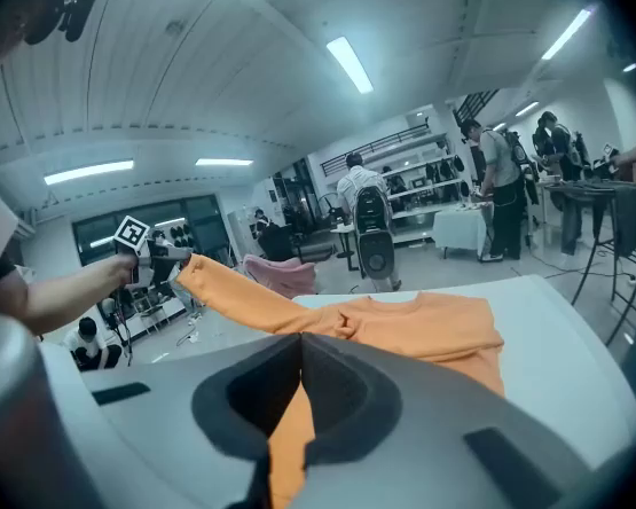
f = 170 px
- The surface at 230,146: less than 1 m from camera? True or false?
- False
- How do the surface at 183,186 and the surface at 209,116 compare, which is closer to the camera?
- The surface at 209,116
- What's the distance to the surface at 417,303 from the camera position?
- 0.39 m
